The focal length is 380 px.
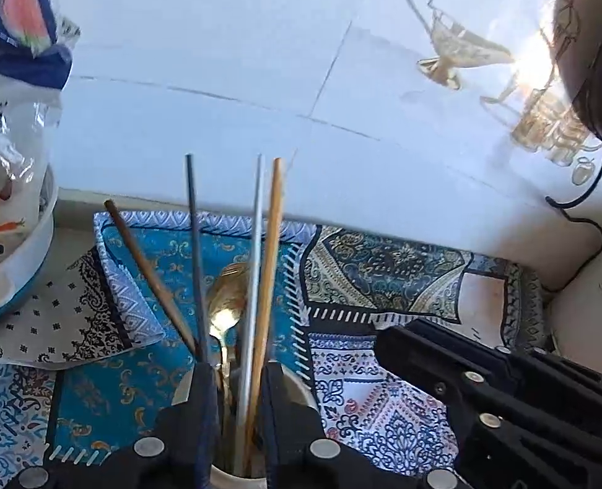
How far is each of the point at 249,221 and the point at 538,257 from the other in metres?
0.47

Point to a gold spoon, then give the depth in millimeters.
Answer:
(230, 296), 197 millimeters

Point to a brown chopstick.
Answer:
(149, 277)

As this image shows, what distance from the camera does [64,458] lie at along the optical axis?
210mm

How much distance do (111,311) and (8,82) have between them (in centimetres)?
22.2

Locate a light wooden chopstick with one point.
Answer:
(270, 277)

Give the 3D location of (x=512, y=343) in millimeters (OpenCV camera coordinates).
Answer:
(338, 143, 517)

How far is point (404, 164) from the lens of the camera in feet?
1.26

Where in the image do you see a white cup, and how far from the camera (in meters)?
[236,484], 0.176 meters

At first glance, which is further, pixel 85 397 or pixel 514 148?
pixel 514 148

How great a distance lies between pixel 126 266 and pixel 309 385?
0.696ft

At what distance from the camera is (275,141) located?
1.130ft

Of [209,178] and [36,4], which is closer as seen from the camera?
[36,4]

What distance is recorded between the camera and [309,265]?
1.455ft

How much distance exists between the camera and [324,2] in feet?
0.84

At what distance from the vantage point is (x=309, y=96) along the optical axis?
316 mm

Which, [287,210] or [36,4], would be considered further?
[287,210]

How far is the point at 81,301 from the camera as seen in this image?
295 millimetres

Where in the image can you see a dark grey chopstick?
[196,252]

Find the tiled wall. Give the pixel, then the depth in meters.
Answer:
(211, 36), 0.262 meters

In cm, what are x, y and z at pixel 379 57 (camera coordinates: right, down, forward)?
(7.2, -16.1, 29.5)

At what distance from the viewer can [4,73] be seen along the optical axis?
0.494 feet

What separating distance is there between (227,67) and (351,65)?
10.3 centimetres
